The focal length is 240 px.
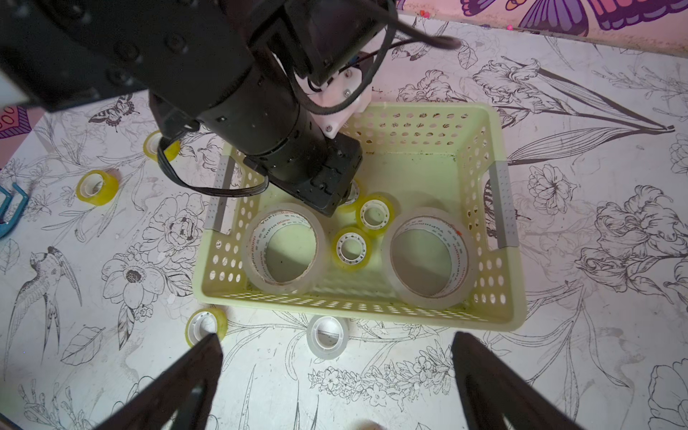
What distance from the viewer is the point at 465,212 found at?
296 mm

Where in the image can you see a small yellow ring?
(337, 249)

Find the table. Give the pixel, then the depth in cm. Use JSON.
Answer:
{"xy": [596, 354], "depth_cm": 25.3}

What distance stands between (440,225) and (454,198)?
0.062 metres

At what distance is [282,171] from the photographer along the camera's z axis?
19.9cm

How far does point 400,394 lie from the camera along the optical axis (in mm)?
259

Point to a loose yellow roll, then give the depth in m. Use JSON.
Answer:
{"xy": [206, 325], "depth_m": 0.300}

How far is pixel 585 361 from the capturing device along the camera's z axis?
25.2 centimetres

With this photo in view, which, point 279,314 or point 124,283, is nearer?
point 279,314

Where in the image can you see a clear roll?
(327,331)

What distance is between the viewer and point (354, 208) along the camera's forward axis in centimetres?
32.0

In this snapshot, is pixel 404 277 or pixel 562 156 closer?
pixel 404 277

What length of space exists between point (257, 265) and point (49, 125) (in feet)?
1.578

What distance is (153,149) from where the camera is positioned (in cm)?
37.4

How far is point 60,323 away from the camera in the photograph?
31.9 centimetres

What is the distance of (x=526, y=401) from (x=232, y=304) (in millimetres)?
219

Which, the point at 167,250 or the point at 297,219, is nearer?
the point at 297,219

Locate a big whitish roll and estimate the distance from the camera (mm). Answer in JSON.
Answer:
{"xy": [287, 214], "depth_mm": 293}

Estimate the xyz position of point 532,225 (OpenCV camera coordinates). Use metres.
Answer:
(0.239, 0.017, 0.297)

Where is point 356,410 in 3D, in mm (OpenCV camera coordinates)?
(20, 199, 259)

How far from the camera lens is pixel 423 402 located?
25.5 cm

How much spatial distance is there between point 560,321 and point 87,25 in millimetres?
406
